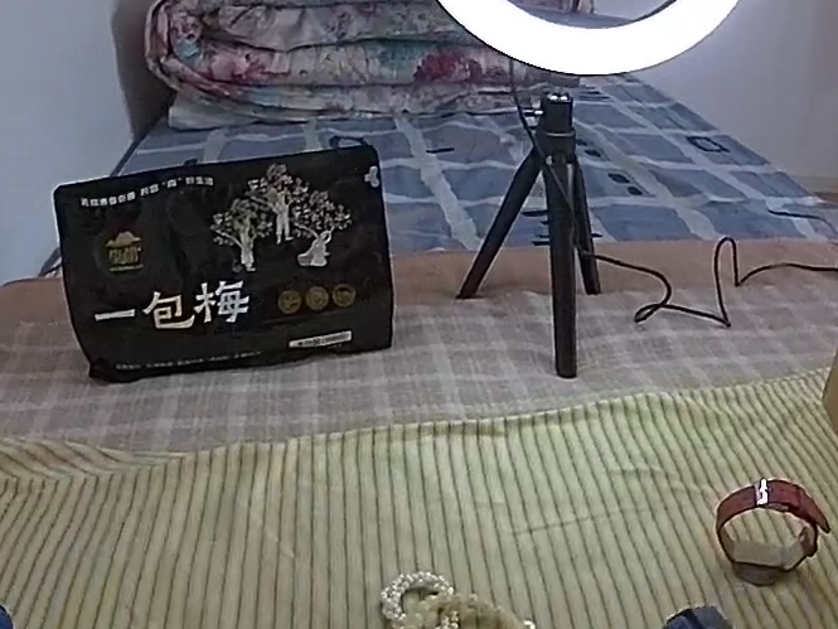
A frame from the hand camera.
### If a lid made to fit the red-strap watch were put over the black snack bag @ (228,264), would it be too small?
yes

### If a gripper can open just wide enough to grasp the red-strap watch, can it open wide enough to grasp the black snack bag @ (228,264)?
no

